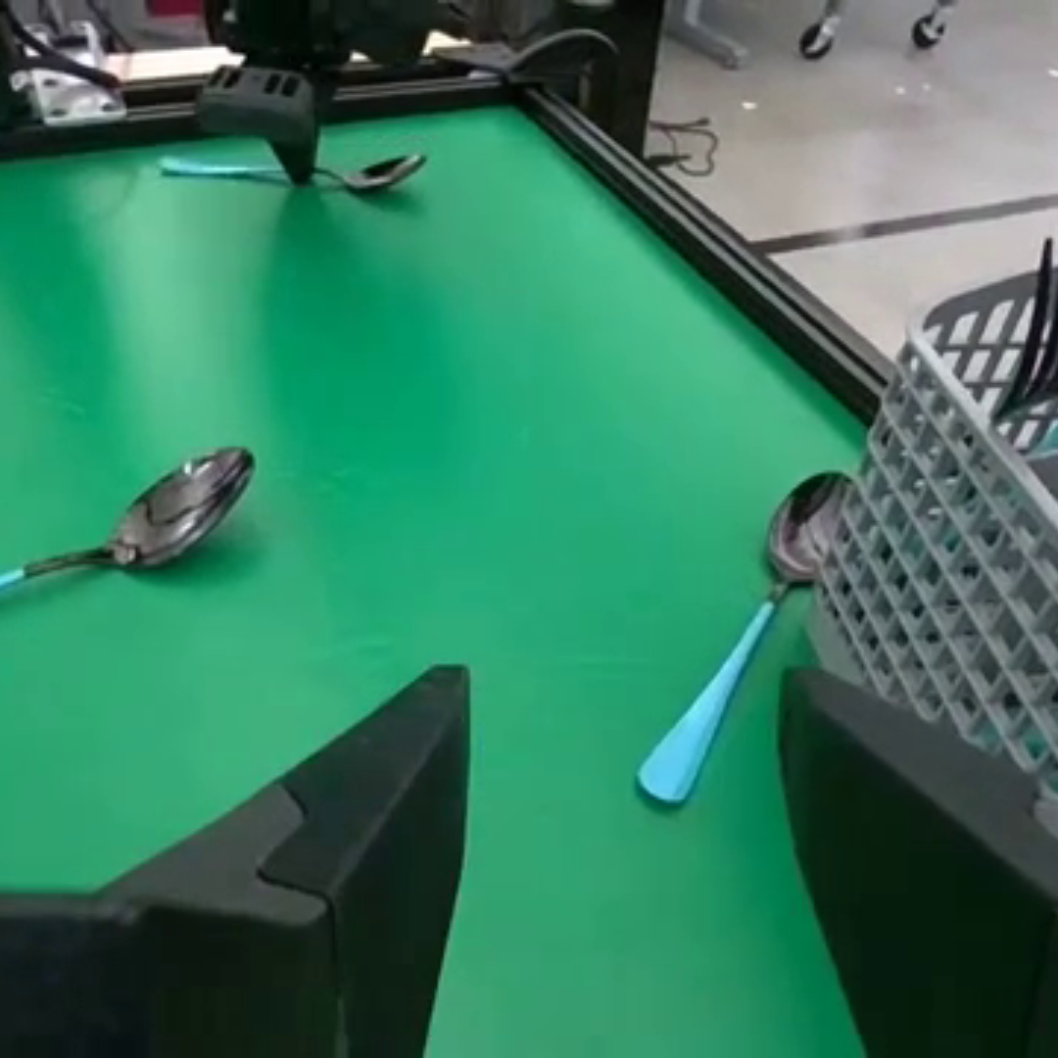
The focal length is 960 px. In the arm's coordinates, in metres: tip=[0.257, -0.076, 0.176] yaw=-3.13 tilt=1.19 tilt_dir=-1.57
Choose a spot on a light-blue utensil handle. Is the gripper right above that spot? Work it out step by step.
Light-blue utensil handle: at (665, 777)
Going straight down, the gripper lands: below the picture
Error right in the picture ≈ 0.035 m
Error up in the picture ≈ 0.109 m
Picture right, in the arm's axes = (cos(yaw), sin(yaw)) = (cos(-3.13), sin(-3.13)) = (-1.000, -0.012)
Picture up, in the arm's axes = (-sin(yaw), cos(yaw)) = (0.012, -1.000)
Move = error right * picture right + error up * picture up = 0.035 * (-1.000, -0.012) + 0.109 * (0.012, -1.000) = (-0.034, -0.109) m
New position = tip + move = (0.257, -0.076) + (-0.034, -0.109) = (0.223, -0.185) m
Length of the move = sqrt((-0.034)^2 + (-0.109)^2) = 0.114 m
Lined up (within 0.02 m)? 0.114 >= 0.02, so no
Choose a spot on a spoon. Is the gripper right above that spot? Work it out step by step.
Spoon: at (174, 512)
Going straight down, the gripper lands: below the picture
Error right in the picture ≈ -0.144 m
Error up in the picture ≈ 0.200 m
Picture right, in the arm's axes = (cos(yaw), sin(yaw)) = (cos(-3.13), sin(-3.13)) = (-1.000, -0.012)
Picture up, in the arm's axes = (-sin(yaw), cos(yaw)) = (0.012, -1.000)
Move = error right * picture right + error up * picture up = -0.144 * (-1.000, -0.012) + 0.200 * (0.012, -1.000) = (0.146, -0.198) m
New position = tip + move = (0.257, -0.076) + (0.146, -0.198) = (0.403, -0.274) m
Length of the move = sqrt(0.146^2 + (-0.198)^2) = 0.246 m
Lined up (within 0.02 m)? 0.246 >= 0.02, so no
